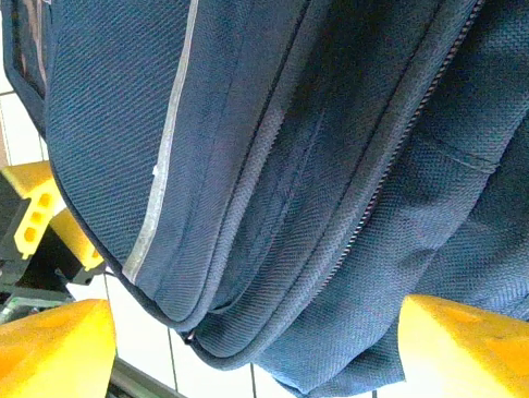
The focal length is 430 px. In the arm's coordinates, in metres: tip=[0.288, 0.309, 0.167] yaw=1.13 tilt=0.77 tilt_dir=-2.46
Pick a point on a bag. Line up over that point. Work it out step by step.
Bag: at (319, 110)
Going straight down, the gripper lands at: (342, 266)
Offset right in the picture: about -0.005 m
Offset up in the picture: about 0.043 m
Picture right, in the arm's axes = (cos(yaw), sin(yaw)) = (cos(1.13), sin(1.13)) = (0.427, 0.904)
Picture up, in the arm's axes = (-sin(yaw), cos(yaw)) = (-0.904, 0.427)
Move = offset right * picture right + offset up * picture up = -0.005 * (0.427, 0.904) + 0.043 * (-0.904, 0.427) = (-0.041, 0.014) m
Goal = tip + move = (0.288, 0.309) + (-0.041, 0.014) = (0.247, 0.323) m
Length of the move = sqrt((-0.041)^2 + 0.014^2) = 0.043 m
Already lined up (within 0.02 m)? 0.043 >= 0.02, so no
